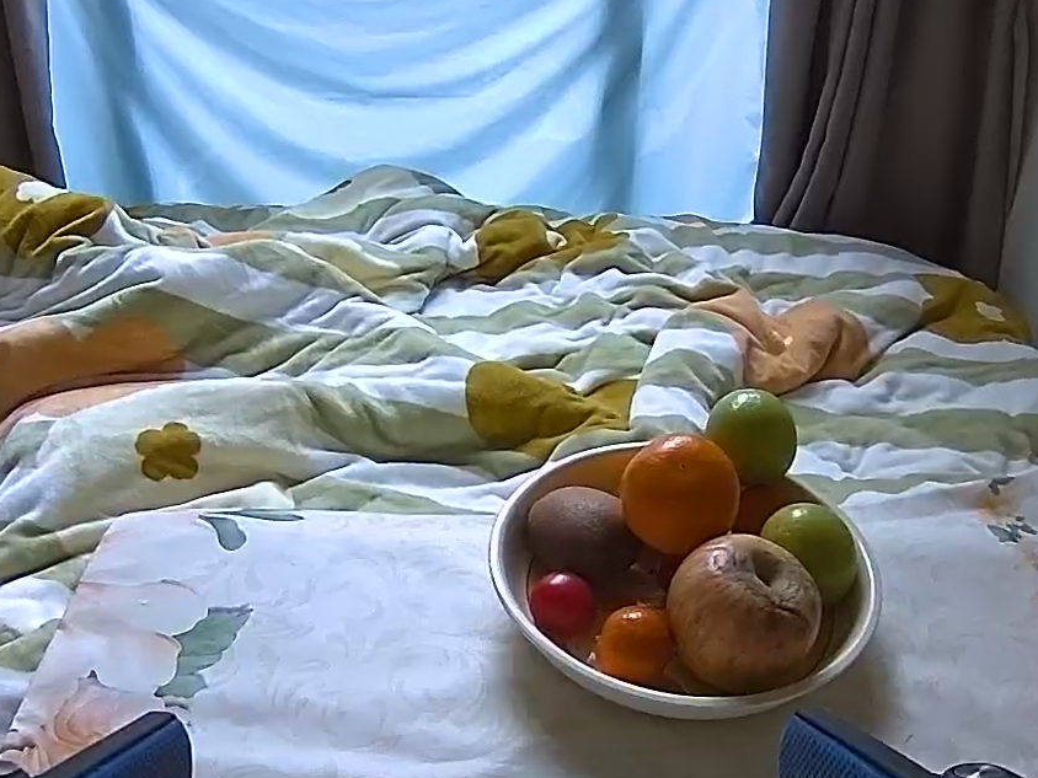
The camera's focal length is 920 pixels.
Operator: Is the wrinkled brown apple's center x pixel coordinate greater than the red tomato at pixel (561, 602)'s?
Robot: yes
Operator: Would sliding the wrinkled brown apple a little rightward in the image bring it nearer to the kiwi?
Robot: no
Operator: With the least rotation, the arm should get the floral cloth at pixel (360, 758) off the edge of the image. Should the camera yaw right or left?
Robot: right
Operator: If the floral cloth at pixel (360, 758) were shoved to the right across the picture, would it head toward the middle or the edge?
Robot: the middle
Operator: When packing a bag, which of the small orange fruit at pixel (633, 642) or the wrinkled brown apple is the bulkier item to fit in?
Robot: the wrinkled brown apple
